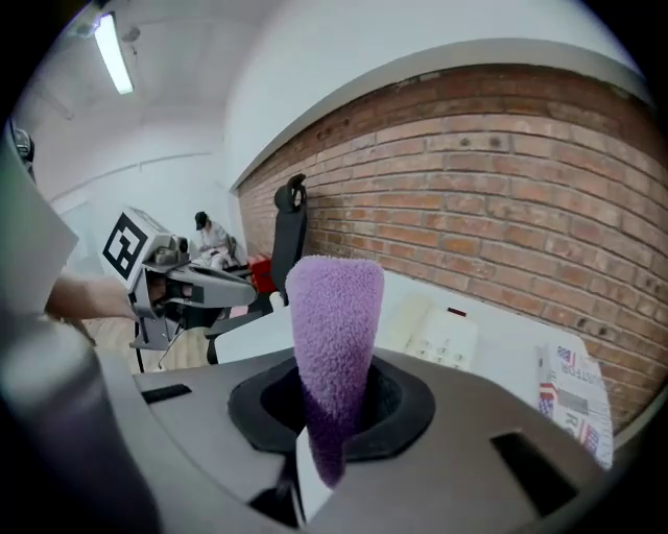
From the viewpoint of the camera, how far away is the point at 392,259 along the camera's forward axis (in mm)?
589

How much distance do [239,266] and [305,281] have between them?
284.0 centimetres

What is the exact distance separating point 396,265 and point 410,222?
17.2 cm

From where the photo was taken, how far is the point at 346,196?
0.674 metres

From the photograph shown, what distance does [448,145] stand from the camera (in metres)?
0.330

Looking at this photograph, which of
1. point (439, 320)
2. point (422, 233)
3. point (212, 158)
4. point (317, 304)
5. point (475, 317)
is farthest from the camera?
point (212, 158)

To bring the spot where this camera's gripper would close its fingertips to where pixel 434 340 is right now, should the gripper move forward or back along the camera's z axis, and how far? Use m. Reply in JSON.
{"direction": "forward", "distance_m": 0.119}

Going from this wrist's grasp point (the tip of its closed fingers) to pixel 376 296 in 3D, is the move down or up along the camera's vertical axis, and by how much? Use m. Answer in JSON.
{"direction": "up", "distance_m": 0.040}

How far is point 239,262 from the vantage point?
2.636 metres

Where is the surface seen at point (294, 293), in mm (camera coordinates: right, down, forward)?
(-17, 12, 64)

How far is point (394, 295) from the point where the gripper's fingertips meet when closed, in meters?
0.401

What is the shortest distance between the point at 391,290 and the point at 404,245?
0.174 metres

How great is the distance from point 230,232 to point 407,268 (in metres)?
2.924

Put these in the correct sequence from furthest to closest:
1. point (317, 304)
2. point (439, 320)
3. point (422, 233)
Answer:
1. point (422, 233)
2. point (439, 320)
3. point (317, 304)

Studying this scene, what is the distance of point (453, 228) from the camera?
402mm

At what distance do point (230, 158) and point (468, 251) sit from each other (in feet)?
8.848

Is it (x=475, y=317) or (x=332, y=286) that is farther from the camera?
(x=475, y=317)

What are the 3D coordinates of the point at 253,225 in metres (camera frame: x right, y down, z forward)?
(-1.116, -0.539, 1.939)

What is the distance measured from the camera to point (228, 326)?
49.8cm

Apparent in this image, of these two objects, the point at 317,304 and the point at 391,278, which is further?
the point at 391,278

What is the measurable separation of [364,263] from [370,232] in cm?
60.0

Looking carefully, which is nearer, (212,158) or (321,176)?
(321,176)

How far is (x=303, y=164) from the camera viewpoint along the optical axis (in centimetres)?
83.2

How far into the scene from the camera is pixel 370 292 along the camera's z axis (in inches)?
2.49

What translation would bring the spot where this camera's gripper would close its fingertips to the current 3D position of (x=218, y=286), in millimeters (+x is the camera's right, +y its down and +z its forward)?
(-126, -30, 47)

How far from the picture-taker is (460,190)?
35.3 centimetres

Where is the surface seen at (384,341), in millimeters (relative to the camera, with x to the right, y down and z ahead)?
(75, 117, 224)
